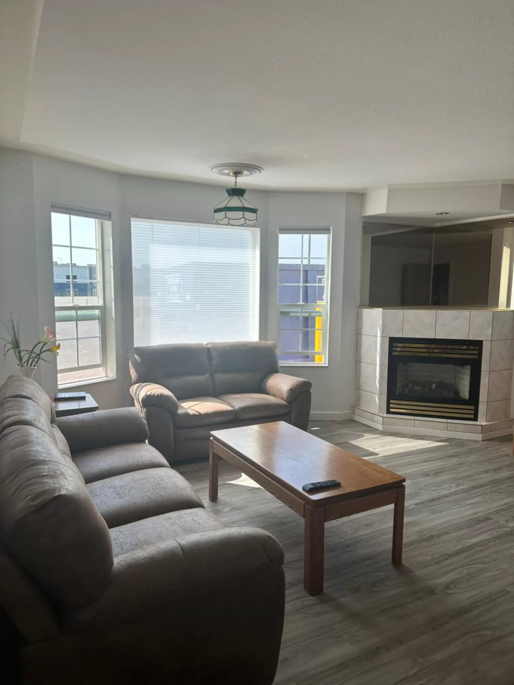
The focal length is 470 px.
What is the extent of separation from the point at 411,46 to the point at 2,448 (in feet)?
7.39

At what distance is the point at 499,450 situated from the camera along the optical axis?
4402 mm

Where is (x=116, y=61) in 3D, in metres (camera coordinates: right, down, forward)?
(-0.65, -1.29, 2.17)

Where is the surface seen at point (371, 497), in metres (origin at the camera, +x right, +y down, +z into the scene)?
(0.58, 0.79, 2.40)

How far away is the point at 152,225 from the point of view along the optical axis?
15.7 feet

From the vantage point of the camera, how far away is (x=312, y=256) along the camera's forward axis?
5324 millimetres

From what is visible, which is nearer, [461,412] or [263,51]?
[263,51]

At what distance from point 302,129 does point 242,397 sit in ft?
7.77

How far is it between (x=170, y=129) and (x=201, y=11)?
144 centimetres

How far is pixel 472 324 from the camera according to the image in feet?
15.5

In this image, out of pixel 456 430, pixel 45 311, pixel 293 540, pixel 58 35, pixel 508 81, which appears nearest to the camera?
pixel 58 35

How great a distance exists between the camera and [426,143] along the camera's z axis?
332cm

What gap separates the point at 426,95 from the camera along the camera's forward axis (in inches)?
98.0

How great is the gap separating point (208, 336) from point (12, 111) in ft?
9.38

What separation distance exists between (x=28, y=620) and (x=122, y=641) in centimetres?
28

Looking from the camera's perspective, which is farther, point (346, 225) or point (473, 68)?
point (346, 225)

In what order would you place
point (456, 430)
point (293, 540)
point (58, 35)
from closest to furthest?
point (58, 35)
point (293, 540)
point (456, 430)

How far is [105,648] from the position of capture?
1365 millimetres

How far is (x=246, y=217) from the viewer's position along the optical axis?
4.40m

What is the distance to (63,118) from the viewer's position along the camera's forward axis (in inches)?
116

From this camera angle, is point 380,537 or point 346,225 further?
point 346,225

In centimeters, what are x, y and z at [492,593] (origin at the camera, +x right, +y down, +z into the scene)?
(114, 121, 227)

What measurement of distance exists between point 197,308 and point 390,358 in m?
2.14
